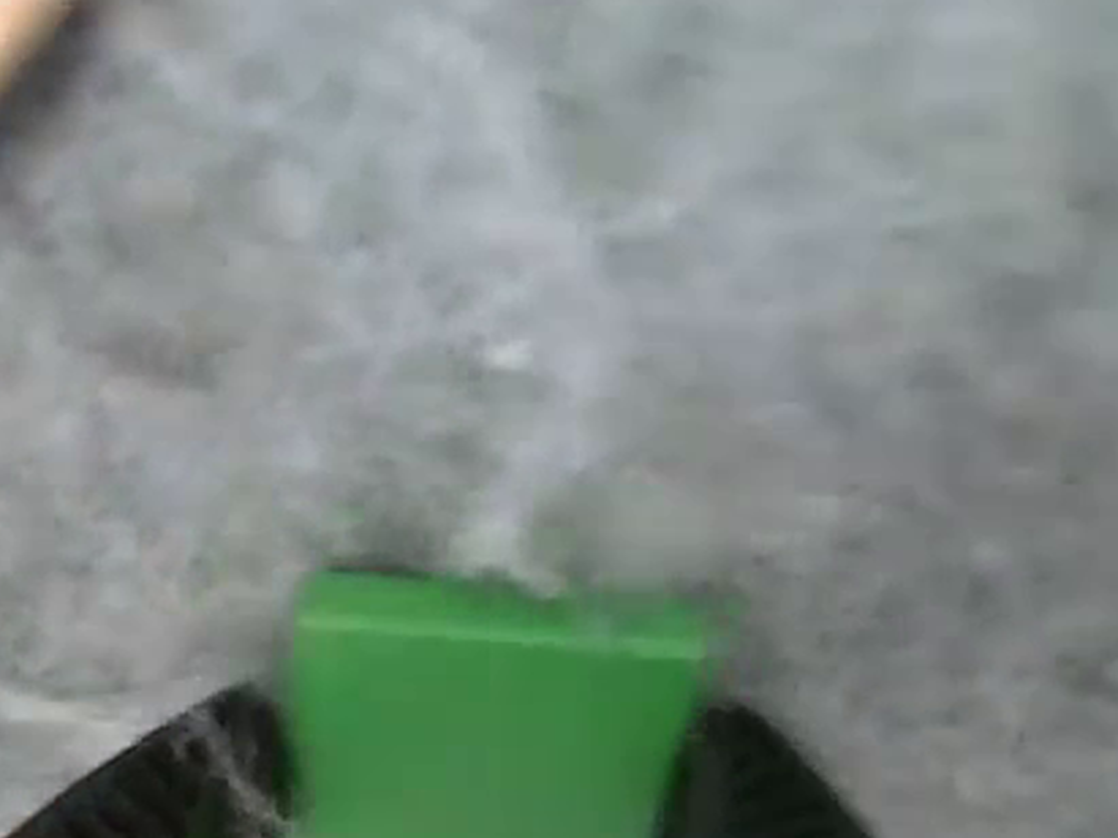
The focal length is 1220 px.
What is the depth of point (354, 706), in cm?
11.0
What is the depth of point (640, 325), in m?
0.098
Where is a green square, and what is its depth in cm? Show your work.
Pixel: (482, 733)
Edges: (289, 738), (668, 776)
Size in the image = √((668 - 289)² + (776 - 738)²) = 381 px
Actual size ≈ 3.5 cm
Distance from the camera = focal length · actual size / size in the image = 1220 · 3.5 / 381 = 11.2 cm
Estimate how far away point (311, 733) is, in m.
0.112
